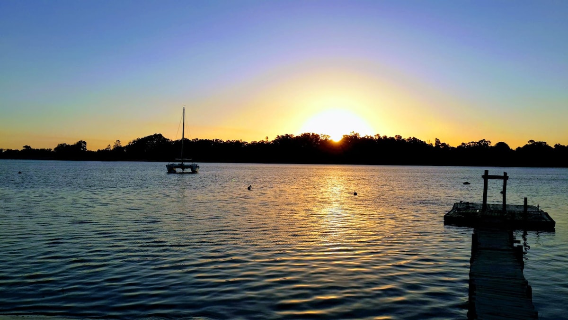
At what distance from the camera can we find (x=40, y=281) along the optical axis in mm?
14164

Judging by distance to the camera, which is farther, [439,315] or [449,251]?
[449,251]

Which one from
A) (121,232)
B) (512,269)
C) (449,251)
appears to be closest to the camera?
(512,269)

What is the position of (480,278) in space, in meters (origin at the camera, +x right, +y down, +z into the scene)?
(6.04, 3.63, 13.17)

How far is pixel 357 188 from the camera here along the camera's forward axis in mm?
74875

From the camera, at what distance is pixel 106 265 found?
16609 millimetres

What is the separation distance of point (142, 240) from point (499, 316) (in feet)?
55.6

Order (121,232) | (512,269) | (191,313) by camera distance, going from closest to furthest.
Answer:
1. (191,313)
2. (512,269)
3. (121,232)

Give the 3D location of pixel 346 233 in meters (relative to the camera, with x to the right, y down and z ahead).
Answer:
(3.75, 4.39, 25.62)

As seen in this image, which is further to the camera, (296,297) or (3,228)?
(3,228)

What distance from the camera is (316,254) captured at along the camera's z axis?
19.4 meters

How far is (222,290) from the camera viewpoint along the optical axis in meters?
13.6

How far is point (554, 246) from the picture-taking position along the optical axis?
23062mm

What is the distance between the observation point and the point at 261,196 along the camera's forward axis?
53.2 meters

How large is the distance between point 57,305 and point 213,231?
13.4 metres

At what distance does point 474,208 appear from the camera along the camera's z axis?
113 feet

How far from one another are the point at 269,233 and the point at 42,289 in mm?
13715

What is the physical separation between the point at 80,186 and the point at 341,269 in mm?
57846

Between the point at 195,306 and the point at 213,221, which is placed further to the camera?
the point at 213,221

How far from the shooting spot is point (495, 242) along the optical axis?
17.7 m

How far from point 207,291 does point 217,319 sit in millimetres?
2385

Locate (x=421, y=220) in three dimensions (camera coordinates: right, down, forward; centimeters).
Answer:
(1042, 459, 3244)

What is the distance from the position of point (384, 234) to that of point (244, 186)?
4940cm
